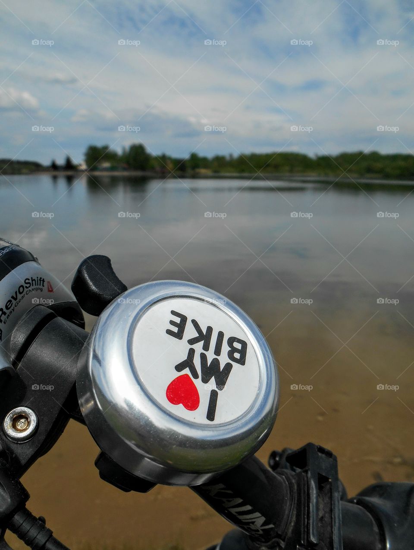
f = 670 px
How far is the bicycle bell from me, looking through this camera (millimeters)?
Roughly 167mm
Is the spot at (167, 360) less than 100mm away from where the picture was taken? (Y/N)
N
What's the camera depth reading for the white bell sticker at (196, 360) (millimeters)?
Roughly 174mm
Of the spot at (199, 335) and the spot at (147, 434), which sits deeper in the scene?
The spot at (199, 335)
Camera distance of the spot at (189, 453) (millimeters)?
Roughly 158mm
